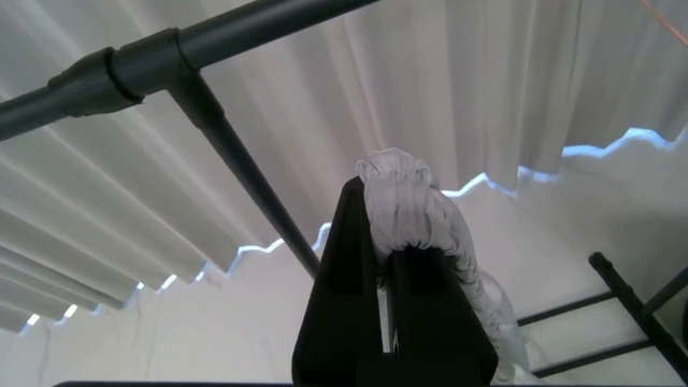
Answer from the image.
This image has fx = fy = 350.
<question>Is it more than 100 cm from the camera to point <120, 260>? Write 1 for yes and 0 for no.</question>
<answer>1</answer>
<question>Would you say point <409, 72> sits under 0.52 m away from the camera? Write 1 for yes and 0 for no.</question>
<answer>0</answer>
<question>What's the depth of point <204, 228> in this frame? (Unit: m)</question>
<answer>1.357 m</answer>
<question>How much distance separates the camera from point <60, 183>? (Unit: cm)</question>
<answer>105.3 cm</answer>
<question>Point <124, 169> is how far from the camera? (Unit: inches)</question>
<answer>42.2 in</answer>
